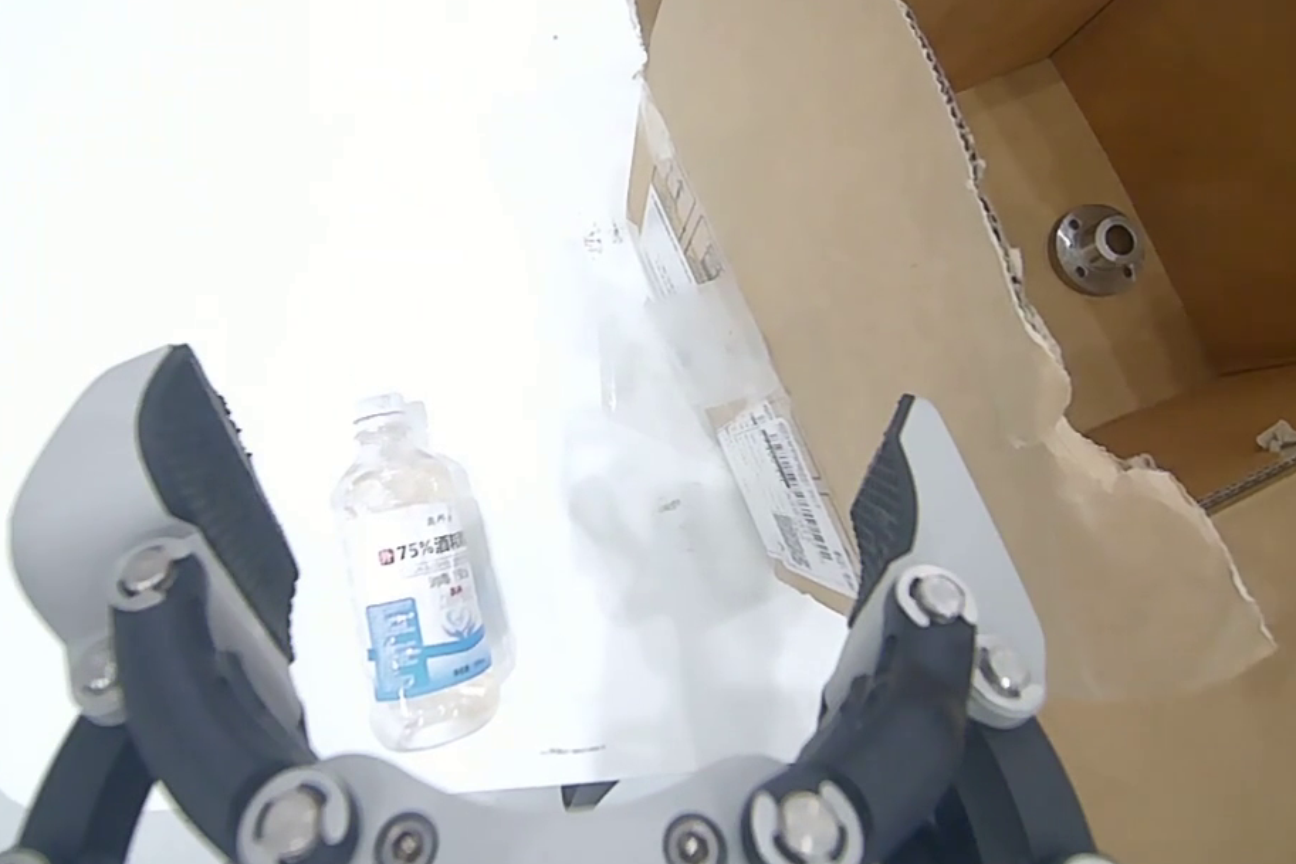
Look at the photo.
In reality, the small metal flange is 5.9 centimetres wide.
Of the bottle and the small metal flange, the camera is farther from the small metal flange.
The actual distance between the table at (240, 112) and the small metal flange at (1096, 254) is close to 55.1 centimetres.
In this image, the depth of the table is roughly 44.6 centimetres.
